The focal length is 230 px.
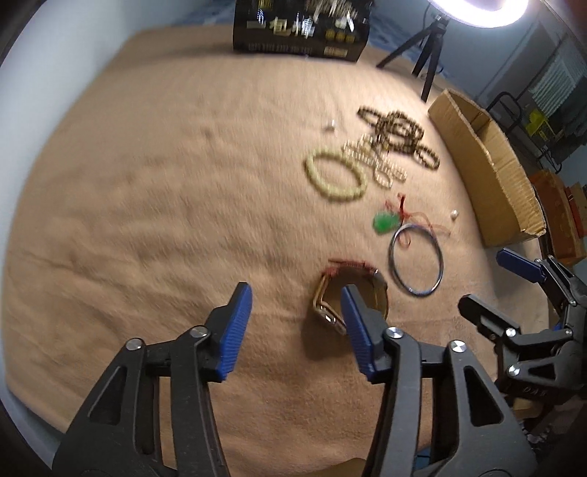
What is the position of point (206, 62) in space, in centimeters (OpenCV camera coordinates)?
(-13.5, -26.1, 25.9)

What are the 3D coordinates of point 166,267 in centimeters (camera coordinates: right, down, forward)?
(-9.9, 2.8, 15.4)

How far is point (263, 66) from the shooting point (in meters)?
0.27

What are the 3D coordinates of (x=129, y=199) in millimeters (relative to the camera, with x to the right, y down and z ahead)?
(-151, -29, 165)

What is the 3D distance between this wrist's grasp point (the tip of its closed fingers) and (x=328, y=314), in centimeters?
3.8

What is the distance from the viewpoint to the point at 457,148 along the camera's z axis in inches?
9.90

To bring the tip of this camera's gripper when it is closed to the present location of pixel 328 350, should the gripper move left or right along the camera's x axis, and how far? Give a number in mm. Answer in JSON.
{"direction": "right", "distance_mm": 26}

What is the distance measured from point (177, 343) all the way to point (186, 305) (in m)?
0.09

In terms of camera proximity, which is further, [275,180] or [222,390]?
[275,180]

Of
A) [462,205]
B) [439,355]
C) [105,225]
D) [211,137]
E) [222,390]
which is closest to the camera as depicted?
[439,355]

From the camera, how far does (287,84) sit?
0.26 meters

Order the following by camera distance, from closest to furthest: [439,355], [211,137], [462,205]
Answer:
[439,355] → [211,137] → [462,205]

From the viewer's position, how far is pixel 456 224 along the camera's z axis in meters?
0.22

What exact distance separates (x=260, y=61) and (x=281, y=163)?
218 mm

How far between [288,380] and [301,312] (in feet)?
0.18

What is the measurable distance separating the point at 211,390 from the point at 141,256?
0.12 metres

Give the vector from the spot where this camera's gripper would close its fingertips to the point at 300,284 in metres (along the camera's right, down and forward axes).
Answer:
(0.005, 0.005, 0.037)

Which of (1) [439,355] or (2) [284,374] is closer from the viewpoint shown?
(1) [439,355]

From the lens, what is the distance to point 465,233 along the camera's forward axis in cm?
21.9

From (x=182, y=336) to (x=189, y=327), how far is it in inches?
3.36

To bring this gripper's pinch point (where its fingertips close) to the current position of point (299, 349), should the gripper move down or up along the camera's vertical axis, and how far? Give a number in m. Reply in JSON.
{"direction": "down", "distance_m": 0.052}

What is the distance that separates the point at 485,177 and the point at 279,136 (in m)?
0.26

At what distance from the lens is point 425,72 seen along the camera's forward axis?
16.68 inches

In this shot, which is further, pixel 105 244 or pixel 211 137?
pixel 211 137

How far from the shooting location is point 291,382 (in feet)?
0.46

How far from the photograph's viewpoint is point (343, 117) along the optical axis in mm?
249

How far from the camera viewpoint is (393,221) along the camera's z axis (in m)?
0.20
